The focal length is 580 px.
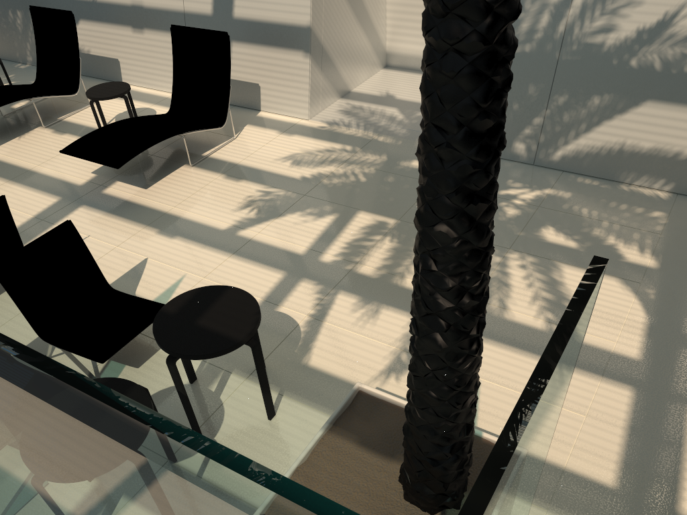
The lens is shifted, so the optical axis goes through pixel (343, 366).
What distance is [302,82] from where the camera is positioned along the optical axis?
7.40 metres

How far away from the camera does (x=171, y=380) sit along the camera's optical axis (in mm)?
4414

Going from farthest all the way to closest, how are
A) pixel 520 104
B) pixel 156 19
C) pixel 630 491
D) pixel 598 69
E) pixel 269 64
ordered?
pixel 156 19
pixel 269 64
pixel 520 104
pixel 598 69
pixel 630 491

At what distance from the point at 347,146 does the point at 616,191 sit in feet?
9.99

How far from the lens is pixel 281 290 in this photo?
5.12 meters

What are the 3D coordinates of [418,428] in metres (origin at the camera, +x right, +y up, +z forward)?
(0.31, -0.26, 2.43)

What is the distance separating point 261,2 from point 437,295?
687 centimetres

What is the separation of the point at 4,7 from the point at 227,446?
9.78 meters

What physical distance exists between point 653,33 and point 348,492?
17.1ft

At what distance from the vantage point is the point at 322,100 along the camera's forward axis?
25.3ft

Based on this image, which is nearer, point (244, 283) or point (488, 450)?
point (488, 450)

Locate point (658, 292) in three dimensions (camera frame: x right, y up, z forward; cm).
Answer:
(258, 60, 479)

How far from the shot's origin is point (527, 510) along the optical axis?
1.18 meters

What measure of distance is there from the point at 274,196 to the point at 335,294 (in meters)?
1.87

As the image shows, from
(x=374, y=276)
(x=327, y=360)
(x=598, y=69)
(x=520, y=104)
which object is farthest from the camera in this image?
(x=520, y=104)

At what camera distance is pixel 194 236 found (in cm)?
581

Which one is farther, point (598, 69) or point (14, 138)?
point (14, 138)

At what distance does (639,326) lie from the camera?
4515mm

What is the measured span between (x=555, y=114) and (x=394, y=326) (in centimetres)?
321

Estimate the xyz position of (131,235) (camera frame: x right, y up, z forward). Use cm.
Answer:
(-214, 132, 589)

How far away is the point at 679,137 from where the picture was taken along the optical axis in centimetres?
559

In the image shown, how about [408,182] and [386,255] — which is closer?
[386,255]

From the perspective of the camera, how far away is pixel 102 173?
690 centimetres
